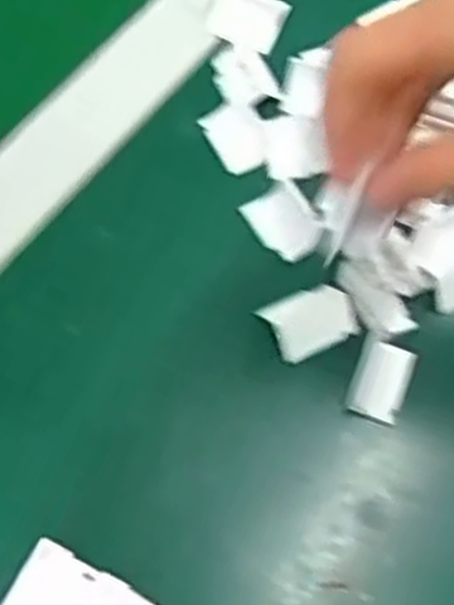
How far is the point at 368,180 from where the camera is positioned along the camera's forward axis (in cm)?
32.4

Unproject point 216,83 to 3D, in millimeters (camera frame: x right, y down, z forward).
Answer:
(-5, -105, 451)

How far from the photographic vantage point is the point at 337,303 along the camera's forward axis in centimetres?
40.3

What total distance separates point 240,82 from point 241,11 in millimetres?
42

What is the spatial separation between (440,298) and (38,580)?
19.8cm

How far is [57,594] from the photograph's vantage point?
0.331m

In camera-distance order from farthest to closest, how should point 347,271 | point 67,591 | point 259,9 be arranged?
1. point 259,9
2. point 347,271
3. point 67,591

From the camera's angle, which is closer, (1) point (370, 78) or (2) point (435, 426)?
(1) point (370, 78)

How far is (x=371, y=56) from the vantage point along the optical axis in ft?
0.968

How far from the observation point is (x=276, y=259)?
417 mm

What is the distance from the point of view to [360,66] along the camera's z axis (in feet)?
0.978

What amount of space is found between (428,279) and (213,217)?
0.311 ft

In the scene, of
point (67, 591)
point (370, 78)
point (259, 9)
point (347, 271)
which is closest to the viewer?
point (370, 78)

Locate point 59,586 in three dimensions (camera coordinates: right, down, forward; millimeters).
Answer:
(-57, 96, 331)

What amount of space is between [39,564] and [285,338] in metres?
0.133

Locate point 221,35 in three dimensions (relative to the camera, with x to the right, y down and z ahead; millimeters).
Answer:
(-3, -132, 460)

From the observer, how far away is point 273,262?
0.417m

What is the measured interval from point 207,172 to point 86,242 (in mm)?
64

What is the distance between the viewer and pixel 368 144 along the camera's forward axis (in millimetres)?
321

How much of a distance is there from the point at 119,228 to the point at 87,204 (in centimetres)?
1.7

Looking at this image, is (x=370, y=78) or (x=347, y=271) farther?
(x=347, y=271)

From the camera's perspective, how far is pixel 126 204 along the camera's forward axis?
41.3cm
